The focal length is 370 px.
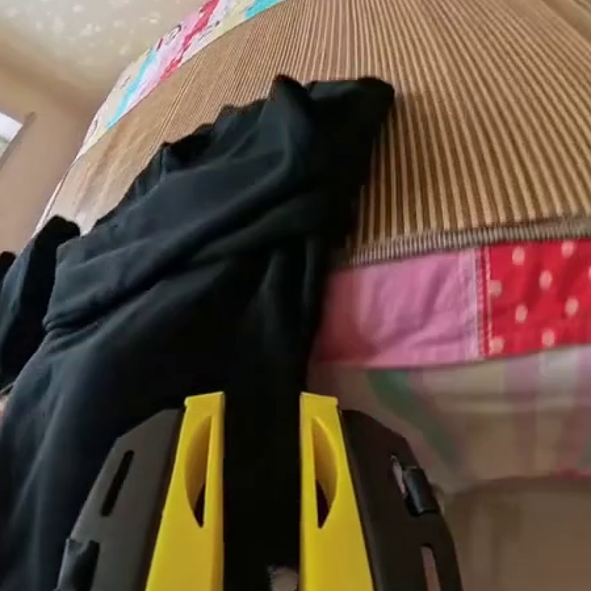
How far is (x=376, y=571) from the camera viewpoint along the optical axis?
0.06 meters

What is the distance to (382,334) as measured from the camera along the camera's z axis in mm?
225

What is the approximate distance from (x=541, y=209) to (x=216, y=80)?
0.63m

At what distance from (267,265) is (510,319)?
6.10 inches

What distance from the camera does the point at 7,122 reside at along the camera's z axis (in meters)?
1.49

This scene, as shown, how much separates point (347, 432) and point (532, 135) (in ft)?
0.78

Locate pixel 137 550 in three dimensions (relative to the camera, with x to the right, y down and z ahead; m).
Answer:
(-0.031, 0.049, 0.056)

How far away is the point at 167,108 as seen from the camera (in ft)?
2.41

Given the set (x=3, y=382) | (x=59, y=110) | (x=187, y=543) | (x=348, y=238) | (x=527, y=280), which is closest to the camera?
(x=187, y=543)

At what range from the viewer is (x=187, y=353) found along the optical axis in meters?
0.24

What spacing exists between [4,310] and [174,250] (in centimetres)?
52.9

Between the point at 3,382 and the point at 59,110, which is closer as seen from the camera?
the point at 3,382

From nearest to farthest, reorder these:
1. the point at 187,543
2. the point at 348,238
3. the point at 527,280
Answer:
the point at 187,543 < the point at 527,280 < the point at 348,238

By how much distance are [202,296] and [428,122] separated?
0.21 m

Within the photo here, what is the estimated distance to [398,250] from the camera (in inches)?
8.78

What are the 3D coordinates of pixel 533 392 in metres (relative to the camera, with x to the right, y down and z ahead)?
(0.142, 0.047, 0.190)

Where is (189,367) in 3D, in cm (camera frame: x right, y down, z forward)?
(-6.9, 4.5, 23.2)

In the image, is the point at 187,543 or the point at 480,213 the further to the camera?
the point at 480,213

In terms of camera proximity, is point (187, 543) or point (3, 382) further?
point (3, 382)

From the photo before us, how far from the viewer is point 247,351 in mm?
235

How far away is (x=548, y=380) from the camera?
0.18 m

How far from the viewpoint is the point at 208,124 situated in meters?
0.49

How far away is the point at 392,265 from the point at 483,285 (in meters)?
0.06
